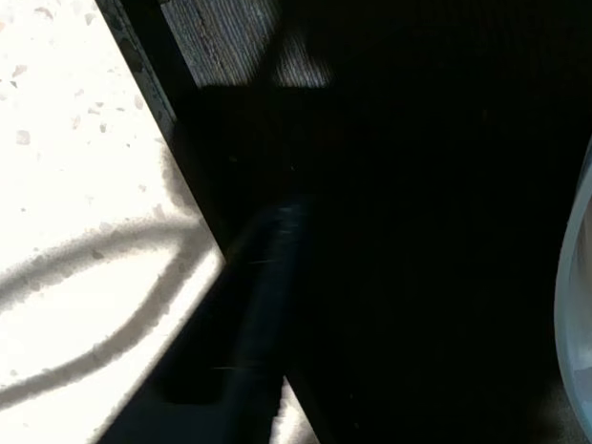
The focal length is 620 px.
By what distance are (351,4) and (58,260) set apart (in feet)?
0.354

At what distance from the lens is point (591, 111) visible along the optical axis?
125 millimetres

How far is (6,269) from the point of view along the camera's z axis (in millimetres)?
189

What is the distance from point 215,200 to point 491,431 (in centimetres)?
9.8

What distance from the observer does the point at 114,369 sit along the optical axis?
194 millimetres

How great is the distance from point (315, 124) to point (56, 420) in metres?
0.132

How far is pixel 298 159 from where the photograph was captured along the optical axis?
14.6cm

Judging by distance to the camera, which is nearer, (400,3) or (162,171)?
(400,3)

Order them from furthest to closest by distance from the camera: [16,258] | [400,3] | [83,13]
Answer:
[16,258] → [83,13] → [400,3]

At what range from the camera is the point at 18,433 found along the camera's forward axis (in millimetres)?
213

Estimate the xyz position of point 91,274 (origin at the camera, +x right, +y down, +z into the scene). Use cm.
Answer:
(-5.5, 1.5, 18.2)

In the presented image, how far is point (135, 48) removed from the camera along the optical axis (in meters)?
0.134

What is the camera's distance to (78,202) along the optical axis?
173 millimetres

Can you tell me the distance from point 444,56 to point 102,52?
0.258 ft

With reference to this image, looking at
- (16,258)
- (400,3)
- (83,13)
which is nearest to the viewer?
(400,3)

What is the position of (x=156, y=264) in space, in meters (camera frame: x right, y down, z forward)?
(-0.036, 0.011, 0.175)

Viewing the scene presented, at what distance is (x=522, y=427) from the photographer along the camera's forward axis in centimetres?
16.3

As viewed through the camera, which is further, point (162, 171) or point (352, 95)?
point (162, 171)

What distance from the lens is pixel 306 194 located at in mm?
149

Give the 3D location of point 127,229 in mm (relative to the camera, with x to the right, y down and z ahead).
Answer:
(-43, 2, 173)

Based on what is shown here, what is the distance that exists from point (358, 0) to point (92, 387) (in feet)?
0.457

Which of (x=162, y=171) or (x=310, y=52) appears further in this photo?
(x=162, y=171)

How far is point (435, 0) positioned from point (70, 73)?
8.7 cm
